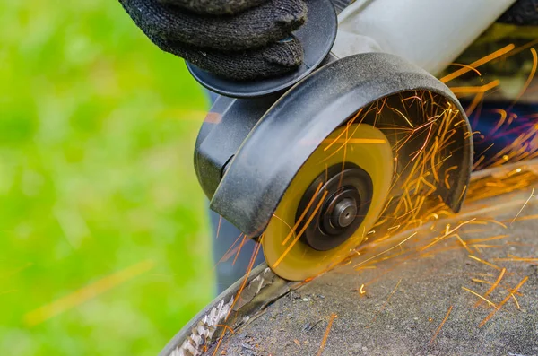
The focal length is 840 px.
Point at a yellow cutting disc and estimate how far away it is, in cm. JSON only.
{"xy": [285, 213], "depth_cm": 46.2}
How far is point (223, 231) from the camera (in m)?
0.599
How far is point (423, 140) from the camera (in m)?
0.491
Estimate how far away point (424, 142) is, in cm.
49.0
